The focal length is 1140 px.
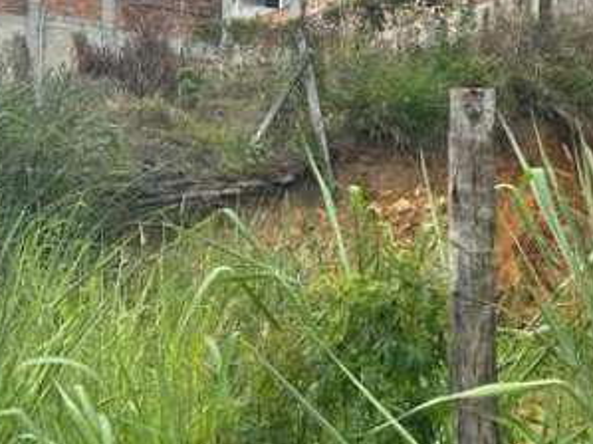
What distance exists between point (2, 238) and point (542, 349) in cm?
365

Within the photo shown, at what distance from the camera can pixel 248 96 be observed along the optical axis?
1080 cm

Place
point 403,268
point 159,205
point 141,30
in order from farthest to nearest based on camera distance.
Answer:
point 141,30 > point 159,205 > point 403,268

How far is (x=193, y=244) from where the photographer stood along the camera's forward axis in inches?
179

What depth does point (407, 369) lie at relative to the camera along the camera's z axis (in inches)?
97.0

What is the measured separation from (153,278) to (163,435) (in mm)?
1634

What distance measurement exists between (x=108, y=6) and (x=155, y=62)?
681 inches

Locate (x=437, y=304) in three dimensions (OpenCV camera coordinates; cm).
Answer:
(31, 18, 255)

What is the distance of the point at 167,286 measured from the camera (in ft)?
13.5

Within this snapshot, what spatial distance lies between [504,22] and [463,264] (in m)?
9.66

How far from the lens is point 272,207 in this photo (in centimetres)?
897

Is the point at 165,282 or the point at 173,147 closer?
the point at 165,282

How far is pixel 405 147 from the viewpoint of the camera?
1005 cm

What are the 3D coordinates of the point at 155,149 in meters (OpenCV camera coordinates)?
(-1.05, -0.54, 8.56)

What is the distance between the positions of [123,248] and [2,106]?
214 cm

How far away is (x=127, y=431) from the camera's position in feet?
9.85

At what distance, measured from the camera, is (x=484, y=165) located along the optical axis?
2236 millimetres

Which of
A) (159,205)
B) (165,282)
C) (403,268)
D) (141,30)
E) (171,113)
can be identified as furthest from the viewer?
(141,30)

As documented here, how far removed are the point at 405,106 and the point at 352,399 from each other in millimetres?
7709

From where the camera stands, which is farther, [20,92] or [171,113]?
[171,113]

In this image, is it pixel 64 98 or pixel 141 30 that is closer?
pixel 64 98

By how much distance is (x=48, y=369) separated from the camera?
138 inches

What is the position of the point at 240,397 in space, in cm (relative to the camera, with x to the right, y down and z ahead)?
(-13, 43, 278)
